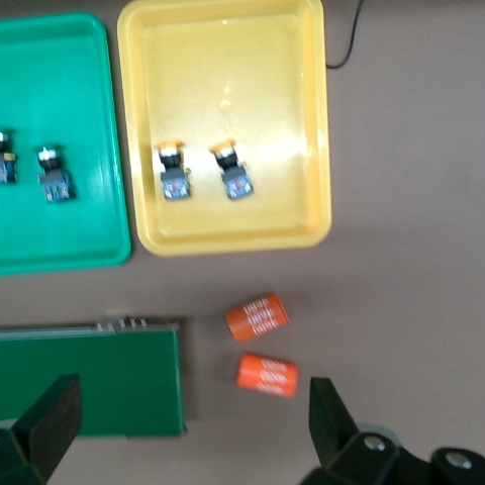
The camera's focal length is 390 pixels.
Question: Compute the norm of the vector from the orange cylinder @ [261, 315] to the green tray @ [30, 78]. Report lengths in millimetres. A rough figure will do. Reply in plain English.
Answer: About 460 millimetres apart.

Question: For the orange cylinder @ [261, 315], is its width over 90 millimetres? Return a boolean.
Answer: false

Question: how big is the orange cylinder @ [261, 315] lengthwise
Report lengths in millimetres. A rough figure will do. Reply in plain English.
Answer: 80 millimetres or so.

